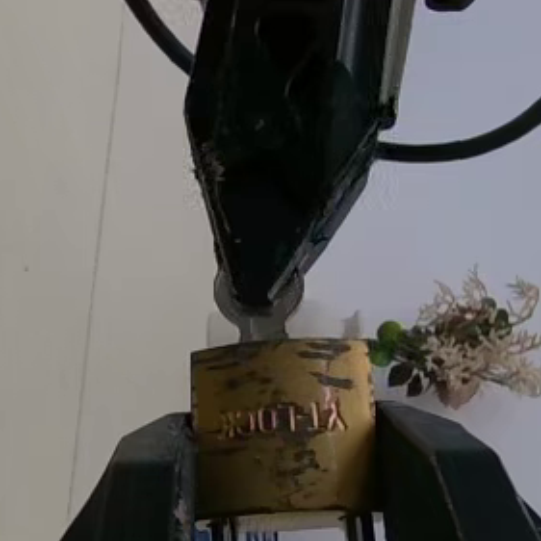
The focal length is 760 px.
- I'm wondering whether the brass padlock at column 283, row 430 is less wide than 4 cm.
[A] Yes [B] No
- A
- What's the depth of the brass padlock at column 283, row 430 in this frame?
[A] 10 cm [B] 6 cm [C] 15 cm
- A
